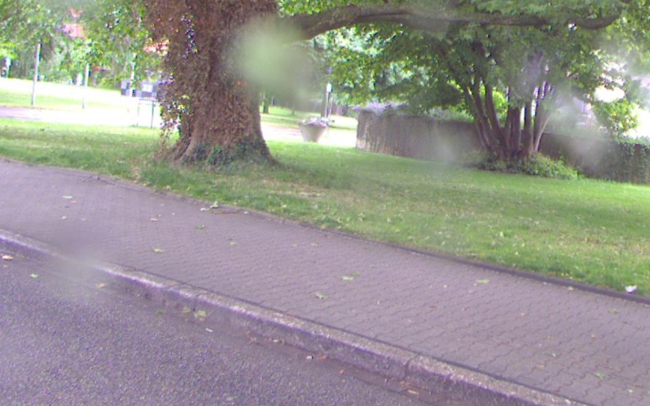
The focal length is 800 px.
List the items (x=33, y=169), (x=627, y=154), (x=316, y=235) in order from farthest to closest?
1. (x=627, y=154)
2. (x=33, y=169)
3. (x=316, y=235)

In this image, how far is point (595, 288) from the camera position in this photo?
7.48m

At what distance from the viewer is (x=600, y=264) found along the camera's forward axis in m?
8.07

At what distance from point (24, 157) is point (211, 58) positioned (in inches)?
138

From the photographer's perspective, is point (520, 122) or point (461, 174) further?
point (520, 122)

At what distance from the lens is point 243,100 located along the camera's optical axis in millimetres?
13932

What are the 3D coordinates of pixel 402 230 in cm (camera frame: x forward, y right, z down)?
(960, 94, 32)

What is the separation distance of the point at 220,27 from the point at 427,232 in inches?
227

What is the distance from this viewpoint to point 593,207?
15.2m

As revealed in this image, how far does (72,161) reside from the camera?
45.1 feet

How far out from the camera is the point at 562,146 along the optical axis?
86.3 ft

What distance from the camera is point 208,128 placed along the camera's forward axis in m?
14.0

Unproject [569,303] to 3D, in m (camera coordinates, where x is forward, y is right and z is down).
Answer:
(7.03, 2.20, 0.88)

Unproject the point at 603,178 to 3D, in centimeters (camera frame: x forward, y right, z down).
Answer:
(2552, 922, -76)

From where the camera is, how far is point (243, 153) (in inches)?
547

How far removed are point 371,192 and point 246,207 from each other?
3.04m

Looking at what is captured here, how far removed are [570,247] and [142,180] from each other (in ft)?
21.0

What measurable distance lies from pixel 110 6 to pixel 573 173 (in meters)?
14.5

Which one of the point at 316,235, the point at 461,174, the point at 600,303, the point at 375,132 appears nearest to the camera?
the point at 600,303

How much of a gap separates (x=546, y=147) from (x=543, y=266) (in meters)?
19.5

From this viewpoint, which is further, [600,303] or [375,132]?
[375,132]

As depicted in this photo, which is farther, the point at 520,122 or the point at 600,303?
the point at 520,122

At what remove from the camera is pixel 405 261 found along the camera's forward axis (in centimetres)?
847
